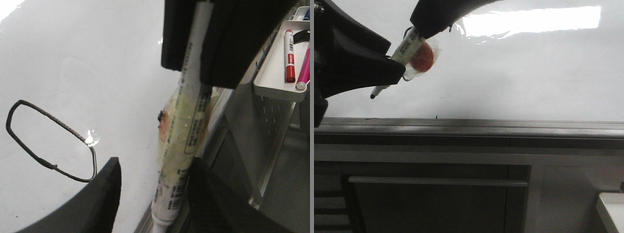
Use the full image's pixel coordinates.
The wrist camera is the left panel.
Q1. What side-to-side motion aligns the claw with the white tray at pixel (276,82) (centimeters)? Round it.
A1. It comes to 23 cm to the right.

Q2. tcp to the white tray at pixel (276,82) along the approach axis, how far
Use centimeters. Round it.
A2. 33 cm in the pointing direction.

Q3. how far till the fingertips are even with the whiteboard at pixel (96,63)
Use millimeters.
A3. Roughly 127 mm.

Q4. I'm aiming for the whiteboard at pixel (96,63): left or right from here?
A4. Easy: left.

